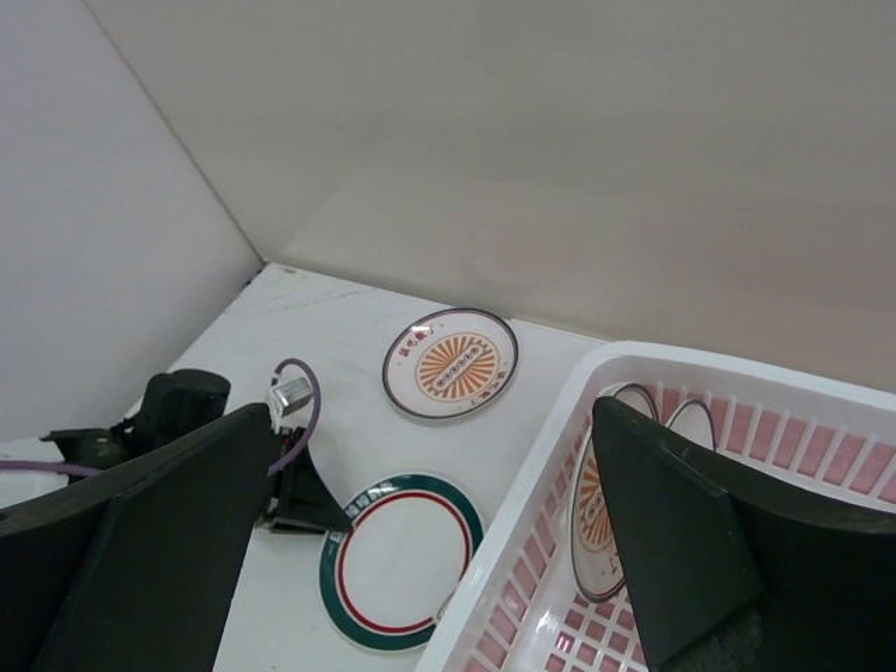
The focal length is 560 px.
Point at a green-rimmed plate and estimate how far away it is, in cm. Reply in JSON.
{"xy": [389, 573], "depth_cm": 56.2}
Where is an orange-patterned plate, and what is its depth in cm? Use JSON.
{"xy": [450, 363], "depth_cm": 71.7}
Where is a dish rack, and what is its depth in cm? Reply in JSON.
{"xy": [816, 433], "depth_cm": 44.4}
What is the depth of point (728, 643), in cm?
7.7
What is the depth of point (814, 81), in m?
0.37
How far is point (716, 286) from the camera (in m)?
0.54
